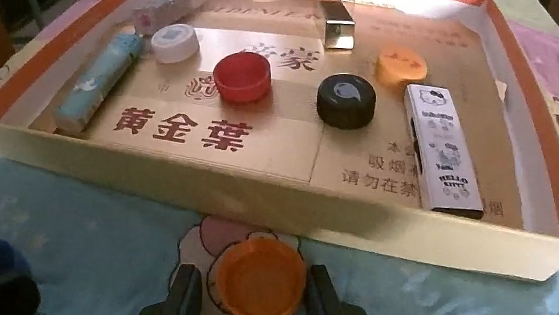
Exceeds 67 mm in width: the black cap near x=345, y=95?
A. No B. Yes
A.
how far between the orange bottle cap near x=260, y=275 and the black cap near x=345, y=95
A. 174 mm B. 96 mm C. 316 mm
B.
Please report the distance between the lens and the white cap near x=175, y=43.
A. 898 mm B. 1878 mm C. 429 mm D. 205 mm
D.
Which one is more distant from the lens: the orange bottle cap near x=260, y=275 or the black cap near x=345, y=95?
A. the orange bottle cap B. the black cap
B.
